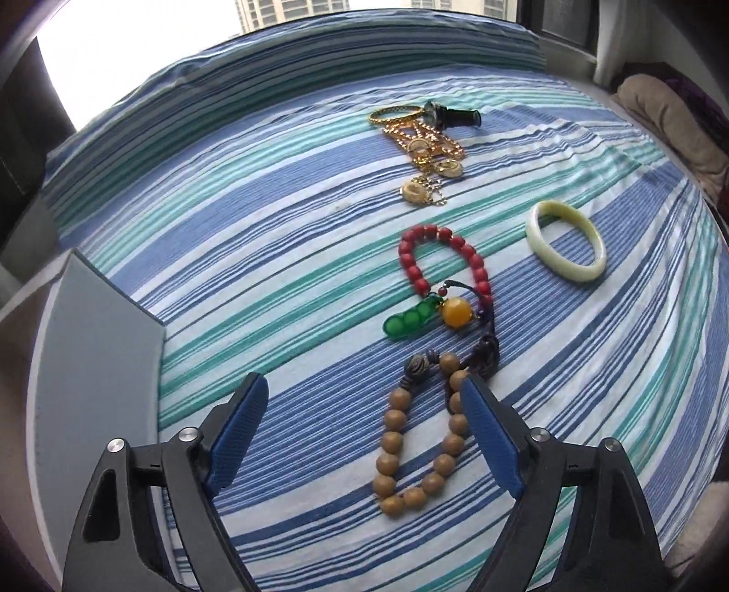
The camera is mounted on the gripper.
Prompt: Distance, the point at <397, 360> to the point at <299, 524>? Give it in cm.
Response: 10.9 centimeters

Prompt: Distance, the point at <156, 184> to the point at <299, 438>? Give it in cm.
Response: 37.7 centimeters

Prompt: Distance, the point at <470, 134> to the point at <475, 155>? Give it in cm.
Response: 4.8 centimeters

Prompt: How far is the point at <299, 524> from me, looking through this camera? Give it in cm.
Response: 11.2 centimeters

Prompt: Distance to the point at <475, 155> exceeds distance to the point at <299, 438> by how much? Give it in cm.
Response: 10.3 centimeters

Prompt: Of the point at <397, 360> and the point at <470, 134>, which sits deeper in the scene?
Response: the point at <470, 134>

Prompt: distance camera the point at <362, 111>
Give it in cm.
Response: 30.3 centimeters

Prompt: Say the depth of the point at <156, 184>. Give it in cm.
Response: 28.8 centimeters

